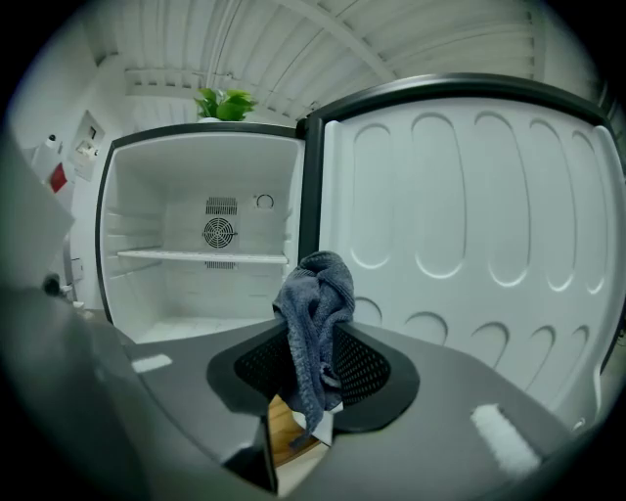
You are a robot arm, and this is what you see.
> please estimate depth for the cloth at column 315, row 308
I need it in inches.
3.8
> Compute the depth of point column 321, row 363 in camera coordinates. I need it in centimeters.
9.2
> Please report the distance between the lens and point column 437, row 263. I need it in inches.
3.9
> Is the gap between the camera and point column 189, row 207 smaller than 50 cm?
Yep.
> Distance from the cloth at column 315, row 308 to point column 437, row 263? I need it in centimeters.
10.3
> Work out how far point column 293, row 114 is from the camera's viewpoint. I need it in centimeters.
182.5
